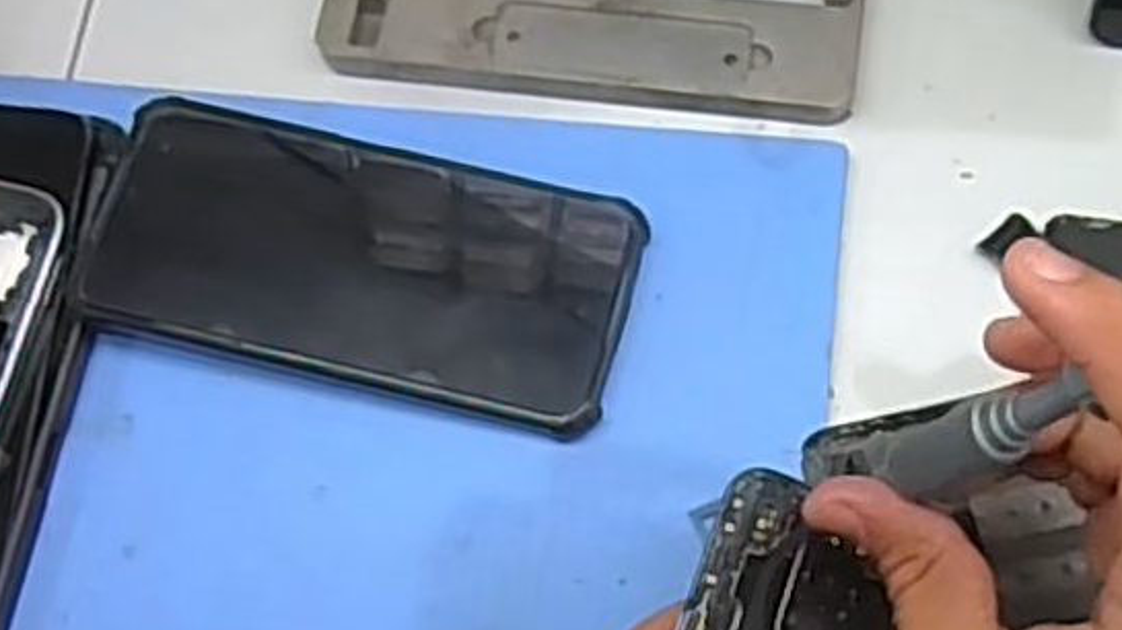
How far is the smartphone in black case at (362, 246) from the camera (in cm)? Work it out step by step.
Endpoints: (100, 202), (624, 326)
Physical span: about 16.6 cm
Span in the image = sqrt((624 - 100)^2 + (326 - 202)^2) = 538 px
Focal length: about 1310 px
Distance from the camera = focal length * physical span / span in the image = 1310 * 16.6 / 538 = 40.4 cm
